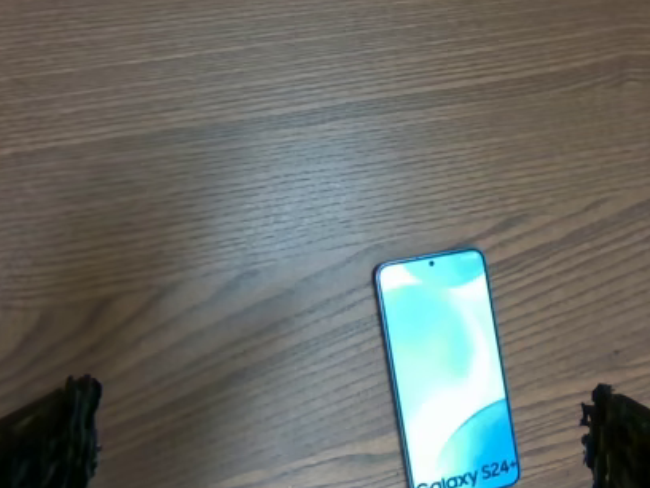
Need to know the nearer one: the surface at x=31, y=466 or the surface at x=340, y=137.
The surface at x=31, y=466

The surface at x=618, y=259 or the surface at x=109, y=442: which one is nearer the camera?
The surface at x=109, y=442

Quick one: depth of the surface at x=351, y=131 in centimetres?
32.4 cm

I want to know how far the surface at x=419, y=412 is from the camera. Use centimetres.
31.9 cm

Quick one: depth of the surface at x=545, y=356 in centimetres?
34.5 cm

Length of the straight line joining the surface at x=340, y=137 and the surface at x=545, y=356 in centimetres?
20.1 cm

